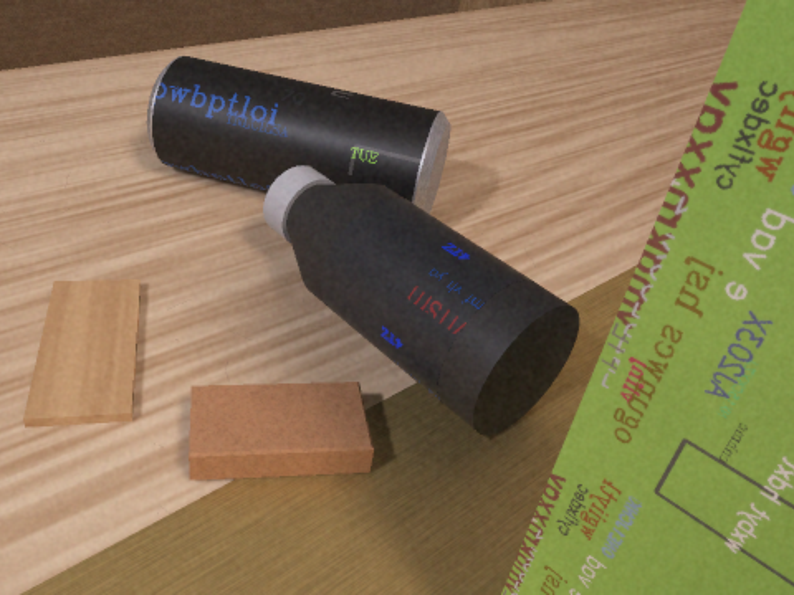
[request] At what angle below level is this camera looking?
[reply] 36°
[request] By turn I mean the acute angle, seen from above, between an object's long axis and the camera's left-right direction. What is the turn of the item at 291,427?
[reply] 11°
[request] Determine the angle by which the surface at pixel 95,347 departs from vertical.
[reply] 90°
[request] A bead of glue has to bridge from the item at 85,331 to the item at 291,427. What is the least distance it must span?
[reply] 19 millimeters
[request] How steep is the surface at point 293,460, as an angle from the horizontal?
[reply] 88°
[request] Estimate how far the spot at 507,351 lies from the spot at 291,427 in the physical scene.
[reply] 67 millimeters
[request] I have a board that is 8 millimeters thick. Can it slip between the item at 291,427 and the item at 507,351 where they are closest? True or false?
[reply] true
